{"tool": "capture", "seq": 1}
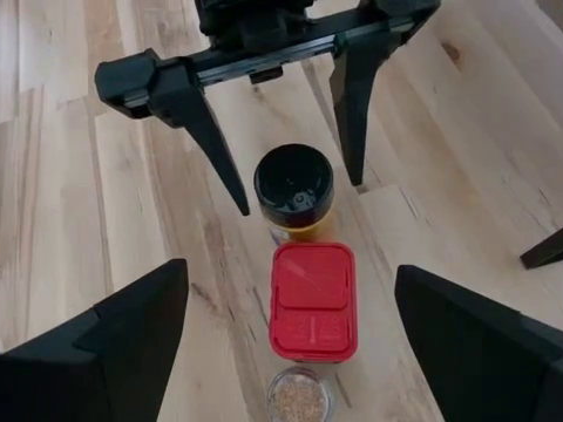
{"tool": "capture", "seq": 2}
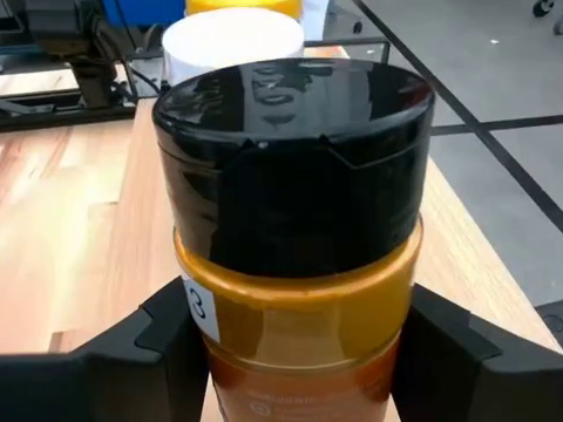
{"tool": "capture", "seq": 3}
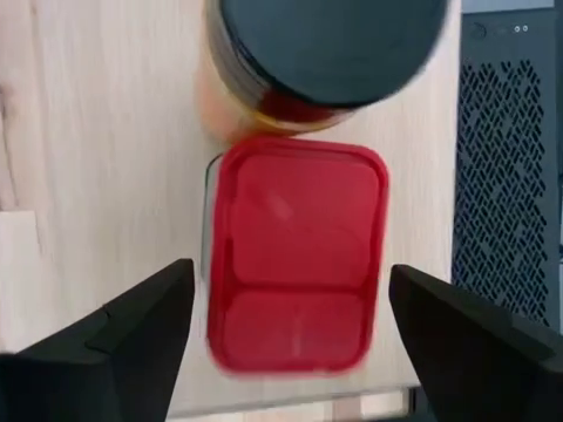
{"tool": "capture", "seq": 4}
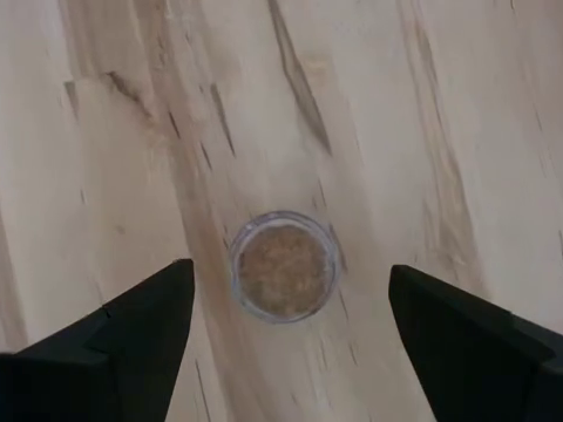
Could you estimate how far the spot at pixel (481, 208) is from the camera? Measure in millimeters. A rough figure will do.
187
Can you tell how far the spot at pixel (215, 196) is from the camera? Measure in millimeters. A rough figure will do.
184
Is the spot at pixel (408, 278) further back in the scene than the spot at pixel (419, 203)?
Nope.
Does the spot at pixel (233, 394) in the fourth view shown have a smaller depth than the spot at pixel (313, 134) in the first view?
Yep.
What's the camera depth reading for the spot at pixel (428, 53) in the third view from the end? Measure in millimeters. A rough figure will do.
2350
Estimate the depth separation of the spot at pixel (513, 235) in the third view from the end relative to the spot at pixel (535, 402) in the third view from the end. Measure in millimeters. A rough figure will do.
1295
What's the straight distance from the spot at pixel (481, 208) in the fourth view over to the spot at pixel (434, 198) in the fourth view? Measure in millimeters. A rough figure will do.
23
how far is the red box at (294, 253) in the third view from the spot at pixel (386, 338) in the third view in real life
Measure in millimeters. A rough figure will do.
128
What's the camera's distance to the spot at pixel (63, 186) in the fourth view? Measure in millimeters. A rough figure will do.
181
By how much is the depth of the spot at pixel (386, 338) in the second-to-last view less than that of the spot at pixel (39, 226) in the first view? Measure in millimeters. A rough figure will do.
144
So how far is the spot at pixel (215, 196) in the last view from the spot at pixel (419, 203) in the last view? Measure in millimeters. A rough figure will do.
98
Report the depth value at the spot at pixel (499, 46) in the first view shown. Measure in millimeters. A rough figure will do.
369
